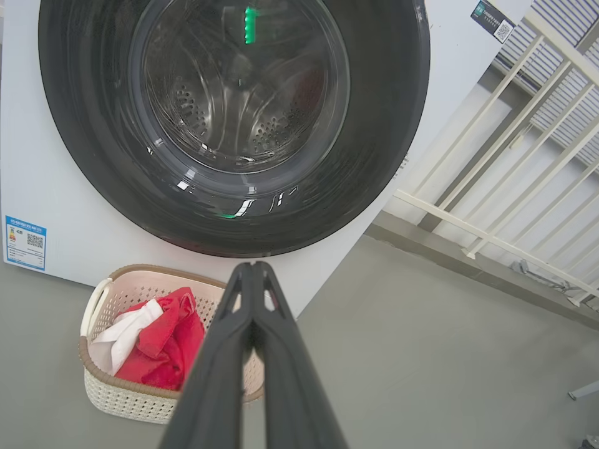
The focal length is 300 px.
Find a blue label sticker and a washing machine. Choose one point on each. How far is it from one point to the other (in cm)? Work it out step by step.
Blue label sticker: pixel (25, 234), depth ≈ 51.4 cm
Washing machine: pixel (216, 120), depth ≈ 46.0 cm
Offset across the image ≈ 38.3 cm
Depth offset = 51.4 - 46.0 = 5.4 cm
Distance = √(offset across the image² + depth offset²) = √(38.3² + 5.4²) = 38.7 cm
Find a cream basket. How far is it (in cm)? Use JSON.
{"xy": [139, 282], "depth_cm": 53.4}
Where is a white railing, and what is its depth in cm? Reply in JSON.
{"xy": [541, 254], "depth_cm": 172.2}
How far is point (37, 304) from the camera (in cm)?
53.2
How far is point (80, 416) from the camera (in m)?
0.43
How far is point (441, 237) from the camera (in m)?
1.72
